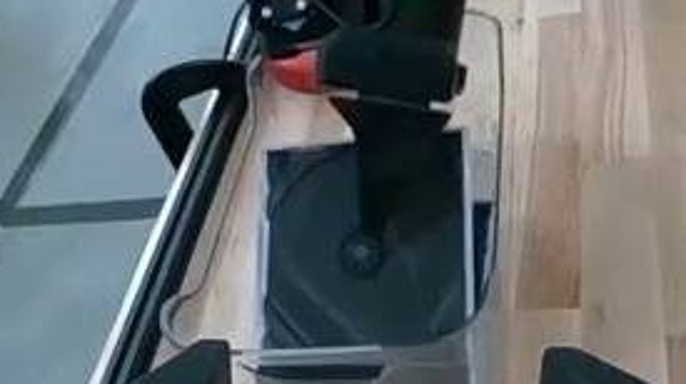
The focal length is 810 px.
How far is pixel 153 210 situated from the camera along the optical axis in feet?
6.783

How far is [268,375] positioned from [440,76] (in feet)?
0.625

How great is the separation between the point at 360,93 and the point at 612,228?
215 mm

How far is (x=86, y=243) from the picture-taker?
2.057m

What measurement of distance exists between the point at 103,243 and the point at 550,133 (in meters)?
1.654

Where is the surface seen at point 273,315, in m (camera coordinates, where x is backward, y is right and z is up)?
(-0.442, -0.039, -0.068)

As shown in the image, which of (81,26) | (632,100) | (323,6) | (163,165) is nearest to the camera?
(323,6)

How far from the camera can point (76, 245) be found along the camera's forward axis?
2059mm

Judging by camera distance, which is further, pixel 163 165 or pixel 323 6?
pixel 163 165

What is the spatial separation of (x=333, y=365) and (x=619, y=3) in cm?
40.0

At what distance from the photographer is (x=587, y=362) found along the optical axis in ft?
0.320

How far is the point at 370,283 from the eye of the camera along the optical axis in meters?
0.426

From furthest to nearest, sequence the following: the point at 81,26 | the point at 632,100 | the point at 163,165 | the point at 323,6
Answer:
the point at 81,26 > the point at 163,165 > the point at 632,100 > the point at 323,6

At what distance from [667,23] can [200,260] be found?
390 millimetres

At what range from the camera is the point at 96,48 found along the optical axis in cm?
279.6

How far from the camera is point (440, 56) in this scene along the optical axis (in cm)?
36.0

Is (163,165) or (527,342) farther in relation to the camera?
(163,165)

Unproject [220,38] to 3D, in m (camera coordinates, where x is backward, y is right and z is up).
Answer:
(-2.582, -0.389, 0.480)

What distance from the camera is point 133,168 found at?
2229mm

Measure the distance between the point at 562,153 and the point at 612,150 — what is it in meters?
0.032

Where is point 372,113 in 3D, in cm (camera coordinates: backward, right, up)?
(-40.2, 1.4, 3.8)

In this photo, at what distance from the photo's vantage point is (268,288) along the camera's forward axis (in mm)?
446

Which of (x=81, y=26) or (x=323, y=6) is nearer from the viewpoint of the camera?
(x=323, y=6)
